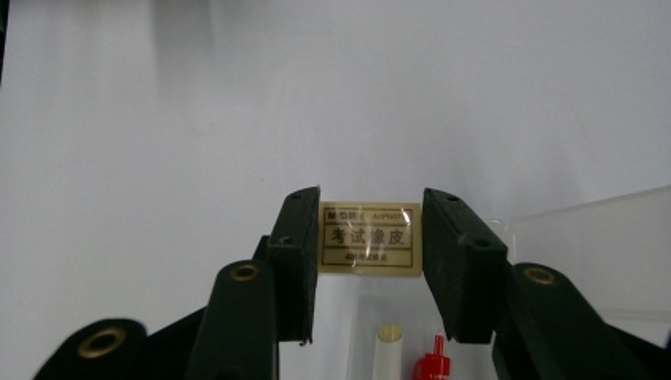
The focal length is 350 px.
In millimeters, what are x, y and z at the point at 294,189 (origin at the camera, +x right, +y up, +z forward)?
(-24, 0, 201)

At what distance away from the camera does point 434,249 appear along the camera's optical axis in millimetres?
81

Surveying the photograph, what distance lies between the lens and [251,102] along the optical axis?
22.1 cm

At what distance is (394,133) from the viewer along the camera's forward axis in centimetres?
21.3

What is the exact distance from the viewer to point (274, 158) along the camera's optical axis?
0.682 feet

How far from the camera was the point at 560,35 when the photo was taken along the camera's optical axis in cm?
23.6

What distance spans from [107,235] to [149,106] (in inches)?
3.32

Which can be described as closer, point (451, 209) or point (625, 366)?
point (625, 366)

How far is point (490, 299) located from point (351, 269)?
0.034 meters

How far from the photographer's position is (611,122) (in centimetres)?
21.3

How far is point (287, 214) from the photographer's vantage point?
8.2 cm

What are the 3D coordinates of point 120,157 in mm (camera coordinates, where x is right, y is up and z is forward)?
(-131, 20, 209)

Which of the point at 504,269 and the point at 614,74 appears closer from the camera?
the point at 504,269

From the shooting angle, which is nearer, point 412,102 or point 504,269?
point 504,269

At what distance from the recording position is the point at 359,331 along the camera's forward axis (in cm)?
17.5

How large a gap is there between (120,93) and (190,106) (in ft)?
0.160

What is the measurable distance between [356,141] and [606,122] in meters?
0.156

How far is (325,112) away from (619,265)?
16.2cm

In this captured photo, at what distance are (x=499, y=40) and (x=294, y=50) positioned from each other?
14.1 centimetres

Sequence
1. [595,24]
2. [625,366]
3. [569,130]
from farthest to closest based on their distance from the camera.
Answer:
[595,24]
[569,130]
[625,366]

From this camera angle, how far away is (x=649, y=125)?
0.696ft

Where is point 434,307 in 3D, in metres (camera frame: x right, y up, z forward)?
(0.051, -0.060, 0.178)

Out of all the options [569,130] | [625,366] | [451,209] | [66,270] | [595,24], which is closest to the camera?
[625,366]
